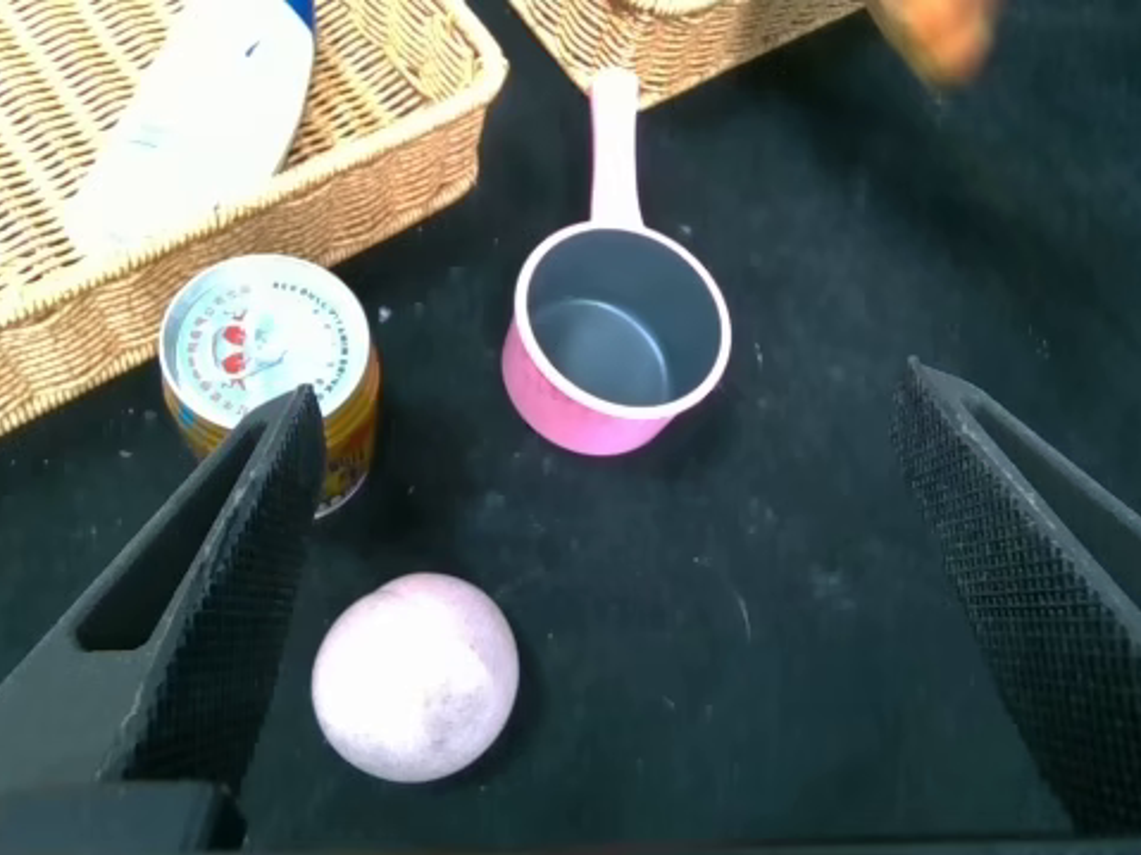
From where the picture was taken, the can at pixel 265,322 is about 233 mm away.
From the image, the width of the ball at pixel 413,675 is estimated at 67 mm.
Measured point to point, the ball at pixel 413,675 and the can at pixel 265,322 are 118 mm apart.
